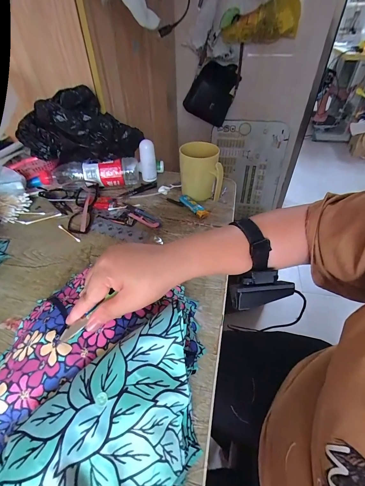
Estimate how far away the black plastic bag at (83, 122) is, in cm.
54.9
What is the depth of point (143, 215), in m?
0.519
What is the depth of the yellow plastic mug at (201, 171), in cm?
54.6
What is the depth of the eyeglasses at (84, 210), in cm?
52.1
